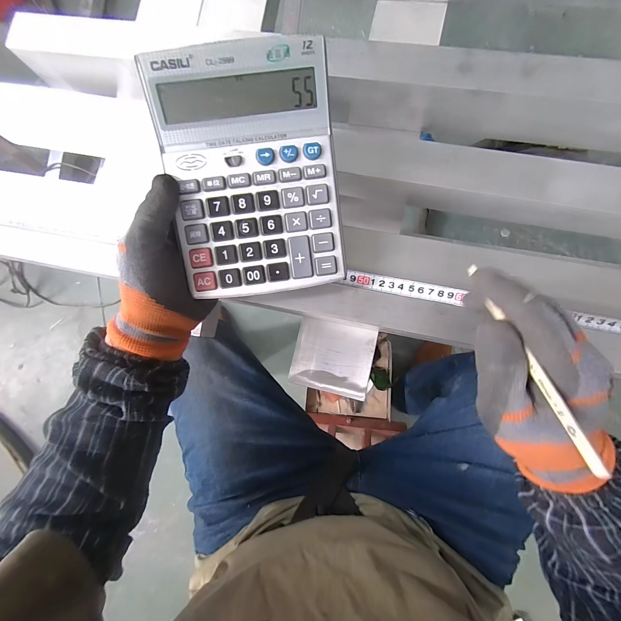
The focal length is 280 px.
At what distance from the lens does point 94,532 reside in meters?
0.24

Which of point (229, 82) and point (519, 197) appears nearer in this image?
point (229, 82)

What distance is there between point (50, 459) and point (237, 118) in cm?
33.0

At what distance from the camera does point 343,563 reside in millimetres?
260

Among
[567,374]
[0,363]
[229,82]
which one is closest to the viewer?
[567,374]

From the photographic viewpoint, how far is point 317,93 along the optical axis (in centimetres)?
23.4

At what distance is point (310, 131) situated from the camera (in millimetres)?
243

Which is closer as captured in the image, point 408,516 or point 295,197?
point 295,197

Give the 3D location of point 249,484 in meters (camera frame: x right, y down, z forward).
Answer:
(-0.089, 0.255, 0.417)

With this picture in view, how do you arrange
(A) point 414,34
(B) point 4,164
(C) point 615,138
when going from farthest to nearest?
(B) point 4,164, (A) point 414,34, (C) point 615,138

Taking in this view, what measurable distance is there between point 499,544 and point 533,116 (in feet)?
1.76

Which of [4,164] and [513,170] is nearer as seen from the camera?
[513,170]

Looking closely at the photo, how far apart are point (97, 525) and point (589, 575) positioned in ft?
1.33

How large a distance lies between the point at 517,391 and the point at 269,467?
14.41 inches

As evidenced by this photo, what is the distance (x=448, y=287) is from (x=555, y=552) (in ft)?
0.83

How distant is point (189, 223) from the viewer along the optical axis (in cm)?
24.8

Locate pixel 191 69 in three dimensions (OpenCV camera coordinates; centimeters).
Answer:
(-9.3, -18.8, 22.2)

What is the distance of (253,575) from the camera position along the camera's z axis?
245 millimetres

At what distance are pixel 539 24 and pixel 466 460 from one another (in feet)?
4.68

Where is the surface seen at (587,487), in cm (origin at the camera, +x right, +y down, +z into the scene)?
(19.9, 12.7, 20.5)

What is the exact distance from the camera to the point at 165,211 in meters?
0.23

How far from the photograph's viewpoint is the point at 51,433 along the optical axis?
0.800ft

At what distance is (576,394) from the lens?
177mm
